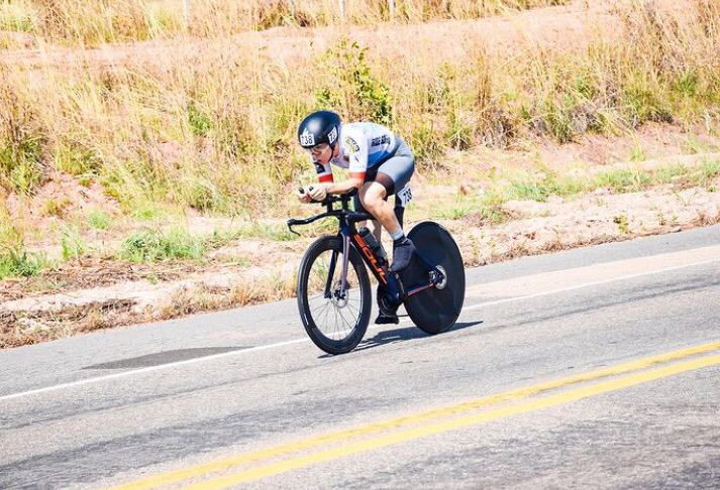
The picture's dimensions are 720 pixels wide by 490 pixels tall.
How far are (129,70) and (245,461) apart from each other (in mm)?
26713

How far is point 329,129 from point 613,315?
9.63 feet

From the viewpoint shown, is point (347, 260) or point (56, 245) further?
point (56, 245)

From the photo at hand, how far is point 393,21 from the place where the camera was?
136 feet

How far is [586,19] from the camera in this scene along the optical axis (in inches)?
1699

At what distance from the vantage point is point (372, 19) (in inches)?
1623

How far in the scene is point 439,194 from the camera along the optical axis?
108ft

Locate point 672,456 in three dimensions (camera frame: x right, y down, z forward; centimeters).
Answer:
(134, 91, 955)

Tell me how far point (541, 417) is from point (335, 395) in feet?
6.84

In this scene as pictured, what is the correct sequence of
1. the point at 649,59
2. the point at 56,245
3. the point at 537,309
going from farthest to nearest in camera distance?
the point at 649,59
the point at 56,245
the point at 537,309

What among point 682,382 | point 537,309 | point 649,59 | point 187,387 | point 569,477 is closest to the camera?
point 569,477

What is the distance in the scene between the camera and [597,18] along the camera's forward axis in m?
43.3

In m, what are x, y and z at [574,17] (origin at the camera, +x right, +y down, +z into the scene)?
(4.37, -4.65, 45.41)

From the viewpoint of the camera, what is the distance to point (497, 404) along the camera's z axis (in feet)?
38.5

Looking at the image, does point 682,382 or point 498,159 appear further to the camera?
point 498,159

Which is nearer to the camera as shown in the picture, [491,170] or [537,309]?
[537,309]

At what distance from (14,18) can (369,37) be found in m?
6.67

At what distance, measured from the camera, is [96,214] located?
2969 cm

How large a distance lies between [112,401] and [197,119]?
20855mm

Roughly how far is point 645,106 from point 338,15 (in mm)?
6184

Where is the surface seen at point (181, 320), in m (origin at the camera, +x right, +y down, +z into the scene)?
(-1.67, 0.70, 20.70)

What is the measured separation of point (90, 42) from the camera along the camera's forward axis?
4012 cm

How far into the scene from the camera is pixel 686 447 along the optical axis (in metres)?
9.80
